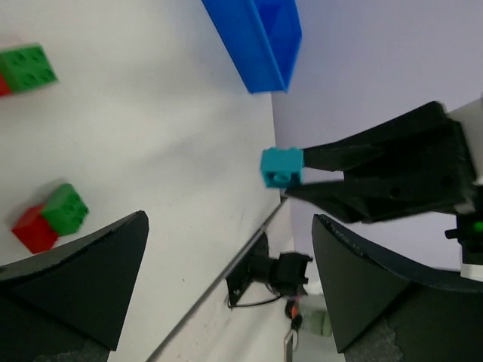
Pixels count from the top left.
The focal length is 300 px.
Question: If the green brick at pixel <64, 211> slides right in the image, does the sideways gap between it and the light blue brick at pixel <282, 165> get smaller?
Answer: Yes.

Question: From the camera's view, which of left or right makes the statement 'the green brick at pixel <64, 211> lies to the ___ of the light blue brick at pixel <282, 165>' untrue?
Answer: Right.

